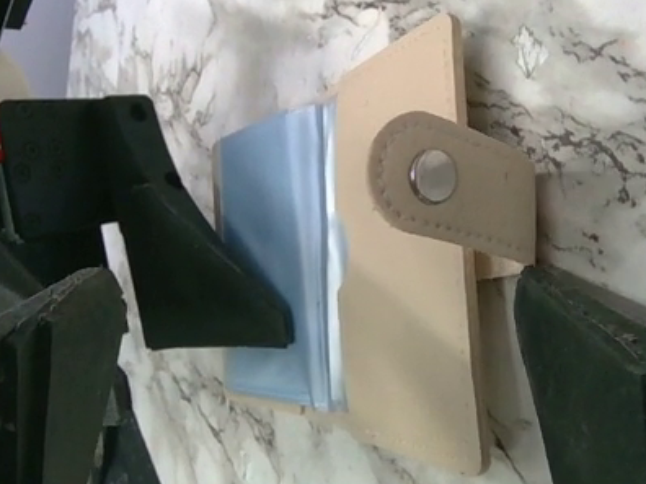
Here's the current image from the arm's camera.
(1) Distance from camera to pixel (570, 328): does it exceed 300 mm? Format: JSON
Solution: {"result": false}
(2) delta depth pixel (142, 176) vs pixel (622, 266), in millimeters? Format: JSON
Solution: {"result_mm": 132}
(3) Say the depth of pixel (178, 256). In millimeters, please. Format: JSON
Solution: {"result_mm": 256}
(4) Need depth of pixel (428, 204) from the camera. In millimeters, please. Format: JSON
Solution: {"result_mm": 127}
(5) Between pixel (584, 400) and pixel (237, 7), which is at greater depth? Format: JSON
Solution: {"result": "pixel (237, 7)"}
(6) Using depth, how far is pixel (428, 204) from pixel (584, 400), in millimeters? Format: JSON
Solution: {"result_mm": 42}
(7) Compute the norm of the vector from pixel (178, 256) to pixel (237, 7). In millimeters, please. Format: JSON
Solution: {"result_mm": 116}
